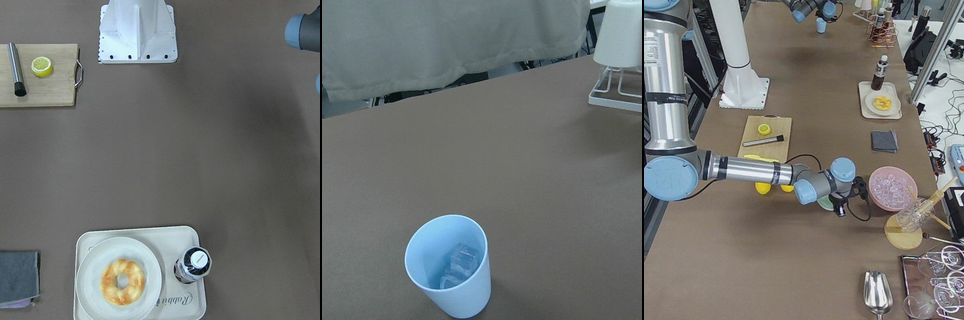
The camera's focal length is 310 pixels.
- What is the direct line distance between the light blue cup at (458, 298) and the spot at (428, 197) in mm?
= 193
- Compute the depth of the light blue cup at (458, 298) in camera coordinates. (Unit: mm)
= 267
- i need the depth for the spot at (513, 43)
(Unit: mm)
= 1198
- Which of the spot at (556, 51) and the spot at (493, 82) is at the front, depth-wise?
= spot at (493, 82)
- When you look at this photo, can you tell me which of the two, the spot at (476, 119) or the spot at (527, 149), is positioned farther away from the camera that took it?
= spot at (476, 119)
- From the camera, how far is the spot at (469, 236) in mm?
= 313
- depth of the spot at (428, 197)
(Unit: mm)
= 439
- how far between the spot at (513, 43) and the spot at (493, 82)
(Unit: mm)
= 631
